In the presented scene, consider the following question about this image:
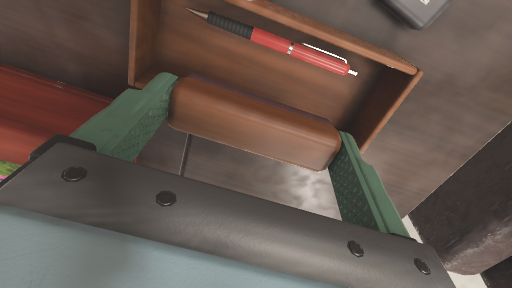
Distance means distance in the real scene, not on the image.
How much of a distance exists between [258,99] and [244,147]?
0.031m

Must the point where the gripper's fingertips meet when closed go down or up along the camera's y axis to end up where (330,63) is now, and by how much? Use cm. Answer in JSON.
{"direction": "up", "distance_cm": 4.6}

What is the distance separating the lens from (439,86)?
210 mm

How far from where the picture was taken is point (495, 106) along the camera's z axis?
0.713 feet

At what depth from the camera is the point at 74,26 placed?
0.200 m

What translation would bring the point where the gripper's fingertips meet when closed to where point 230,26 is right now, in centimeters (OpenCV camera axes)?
(-1.9, -7.0, 2.8)

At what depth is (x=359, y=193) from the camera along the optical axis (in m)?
0.112

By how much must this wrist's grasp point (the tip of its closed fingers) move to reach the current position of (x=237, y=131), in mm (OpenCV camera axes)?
(-11, 9, -17)

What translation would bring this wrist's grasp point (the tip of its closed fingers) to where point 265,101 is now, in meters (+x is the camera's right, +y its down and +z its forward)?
(0.005, -0.010, -0.002)

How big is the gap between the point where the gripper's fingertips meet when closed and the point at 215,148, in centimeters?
12.2

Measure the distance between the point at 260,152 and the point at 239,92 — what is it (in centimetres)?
3.8

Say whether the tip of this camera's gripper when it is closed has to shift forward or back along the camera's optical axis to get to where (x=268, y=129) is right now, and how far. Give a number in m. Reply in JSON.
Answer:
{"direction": "back", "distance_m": 0.019}

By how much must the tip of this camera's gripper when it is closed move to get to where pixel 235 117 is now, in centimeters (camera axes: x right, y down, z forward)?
(-1.2, 0.2, -2.2)

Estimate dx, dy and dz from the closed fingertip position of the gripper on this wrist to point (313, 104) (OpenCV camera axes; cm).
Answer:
(5.1, -2.0, 7.0)

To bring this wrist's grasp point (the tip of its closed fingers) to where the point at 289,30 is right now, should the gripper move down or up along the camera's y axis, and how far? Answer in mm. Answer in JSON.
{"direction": "up", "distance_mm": 71}

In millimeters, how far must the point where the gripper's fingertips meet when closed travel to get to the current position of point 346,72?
92

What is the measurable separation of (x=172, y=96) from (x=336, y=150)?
0.094m

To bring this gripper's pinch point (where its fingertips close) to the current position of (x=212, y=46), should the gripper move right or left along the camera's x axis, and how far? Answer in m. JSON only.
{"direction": "left", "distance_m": 0.036}

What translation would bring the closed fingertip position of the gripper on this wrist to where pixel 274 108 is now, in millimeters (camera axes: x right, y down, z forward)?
(10, -4, -12)

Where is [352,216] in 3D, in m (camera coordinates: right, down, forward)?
(0.044, 0.033, 0.112)
